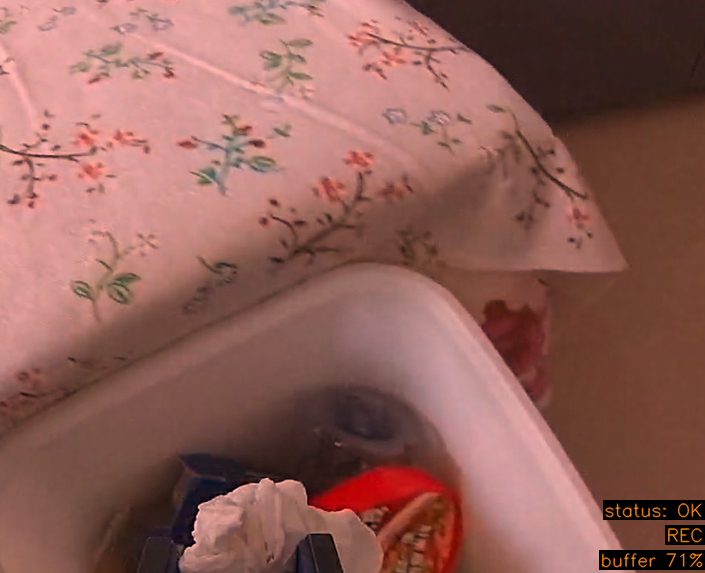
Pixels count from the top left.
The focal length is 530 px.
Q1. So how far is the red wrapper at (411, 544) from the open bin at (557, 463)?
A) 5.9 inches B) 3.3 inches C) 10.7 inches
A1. B

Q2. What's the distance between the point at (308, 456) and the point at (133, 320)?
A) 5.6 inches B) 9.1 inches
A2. A

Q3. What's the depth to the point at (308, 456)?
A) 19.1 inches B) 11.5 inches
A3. B

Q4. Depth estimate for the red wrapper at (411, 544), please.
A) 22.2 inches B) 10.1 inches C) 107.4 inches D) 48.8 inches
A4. B

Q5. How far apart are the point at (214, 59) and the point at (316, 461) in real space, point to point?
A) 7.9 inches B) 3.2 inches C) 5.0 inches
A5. A

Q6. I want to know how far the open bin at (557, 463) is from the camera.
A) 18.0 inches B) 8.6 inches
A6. B

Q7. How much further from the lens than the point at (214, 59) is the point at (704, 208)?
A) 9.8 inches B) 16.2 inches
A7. B

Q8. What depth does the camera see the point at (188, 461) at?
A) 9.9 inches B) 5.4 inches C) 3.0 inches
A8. A

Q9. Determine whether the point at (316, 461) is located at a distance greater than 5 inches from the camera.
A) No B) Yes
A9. B

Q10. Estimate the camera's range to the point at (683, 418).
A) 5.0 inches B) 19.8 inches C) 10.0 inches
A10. B

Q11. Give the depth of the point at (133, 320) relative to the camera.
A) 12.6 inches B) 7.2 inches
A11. B

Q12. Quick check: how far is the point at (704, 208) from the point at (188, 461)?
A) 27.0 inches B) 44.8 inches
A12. A

